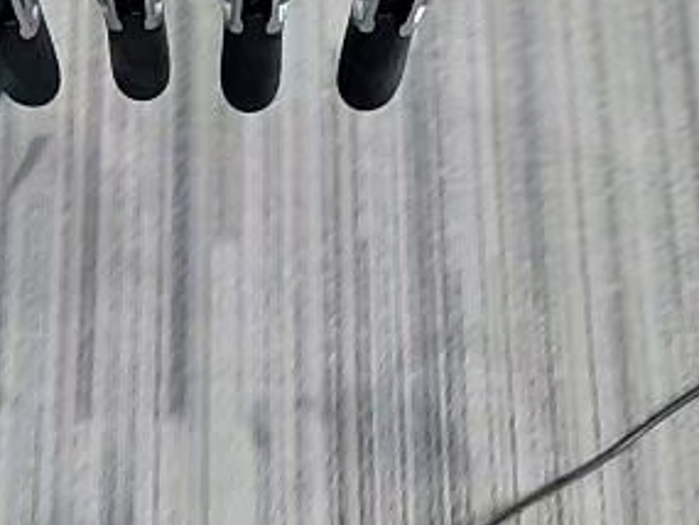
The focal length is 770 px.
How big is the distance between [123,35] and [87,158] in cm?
40.8

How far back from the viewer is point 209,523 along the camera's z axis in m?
0.522

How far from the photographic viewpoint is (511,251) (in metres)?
0.608

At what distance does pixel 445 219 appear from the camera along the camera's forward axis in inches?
23.57

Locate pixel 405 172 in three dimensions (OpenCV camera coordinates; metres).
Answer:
(0.040, -0.067, 0.597)

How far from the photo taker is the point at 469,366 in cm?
58.7

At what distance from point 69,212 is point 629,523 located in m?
0.453

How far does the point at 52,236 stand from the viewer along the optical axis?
0.524 meters

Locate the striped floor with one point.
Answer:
(553, 504)

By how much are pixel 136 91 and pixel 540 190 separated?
0.480m

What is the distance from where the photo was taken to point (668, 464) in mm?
611

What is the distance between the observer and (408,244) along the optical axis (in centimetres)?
58.9

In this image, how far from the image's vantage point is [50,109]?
0.537 m

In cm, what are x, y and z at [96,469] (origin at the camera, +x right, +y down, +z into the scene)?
(-17.1, 14.3, 50.8)

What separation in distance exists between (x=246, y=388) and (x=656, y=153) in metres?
0.357
